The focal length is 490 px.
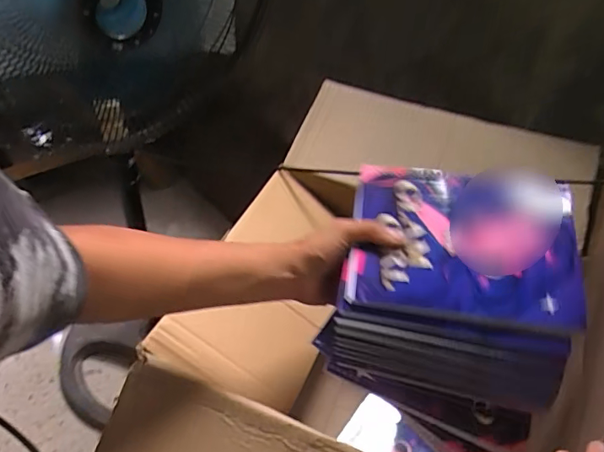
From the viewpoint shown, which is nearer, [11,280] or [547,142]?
[11,280]

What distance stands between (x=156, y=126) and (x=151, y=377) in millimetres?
413

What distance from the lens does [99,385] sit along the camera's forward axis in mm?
1200

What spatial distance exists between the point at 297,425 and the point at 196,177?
1.237 m

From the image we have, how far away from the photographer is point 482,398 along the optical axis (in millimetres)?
453

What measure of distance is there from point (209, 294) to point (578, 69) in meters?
0.654

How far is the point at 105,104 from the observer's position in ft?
2.447

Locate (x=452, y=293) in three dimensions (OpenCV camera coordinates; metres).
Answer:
(0.129, 0.058, 0.420)

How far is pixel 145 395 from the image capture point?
467 mm

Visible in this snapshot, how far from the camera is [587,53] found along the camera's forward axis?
72.2 centimetres

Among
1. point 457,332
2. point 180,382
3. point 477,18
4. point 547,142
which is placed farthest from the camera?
point 477,18

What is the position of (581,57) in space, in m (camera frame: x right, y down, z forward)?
(0.416, -0.251, 0.728)

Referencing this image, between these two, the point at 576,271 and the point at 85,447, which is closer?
the point at 576,271

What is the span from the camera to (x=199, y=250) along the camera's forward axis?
424 mm

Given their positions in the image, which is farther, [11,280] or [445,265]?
[445,265]

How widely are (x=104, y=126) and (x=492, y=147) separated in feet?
1.976

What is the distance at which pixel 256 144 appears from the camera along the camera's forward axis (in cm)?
149.6

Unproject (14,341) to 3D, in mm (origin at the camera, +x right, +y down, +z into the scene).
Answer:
(-148, 59, 252)

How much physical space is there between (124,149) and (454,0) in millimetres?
712

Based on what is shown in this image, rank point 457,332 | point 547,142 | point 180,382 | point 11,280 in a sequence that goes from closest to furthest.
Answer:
1. point 11,280
2. point 457,332
3. point 180,382
4. point 547,142

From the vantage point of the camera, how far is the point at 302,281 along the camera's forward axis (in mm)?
442

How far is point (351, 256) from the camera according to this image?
0.438 m

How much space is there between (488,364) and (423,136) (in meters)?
0.420
